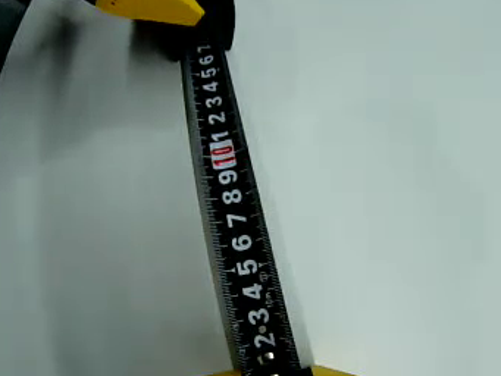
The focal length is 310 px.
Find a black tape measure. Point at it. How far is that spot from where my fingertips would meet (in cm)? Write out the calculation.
Where the fingertips would meet: at (285, 356), depth ≈ 12.5 cm
Black tape measure: at (260, 338), depth ≈ 11.1 cm
Forward = object depth − fingertip depth = 11.1 − 12.5 = -1.4 cm
Right of the fingertips ≈ -1.0 cm
Down from the fingertips ≈ -1.5 cm
Total distance = √(forward² + right² + down²) = √((-1.4)² + (-1.0)² + (-1.5)²) = 2.3 cm
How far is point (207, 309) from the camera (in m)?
0.131
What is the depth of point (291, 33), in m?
0.163
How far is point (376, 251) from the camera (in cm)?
13.8
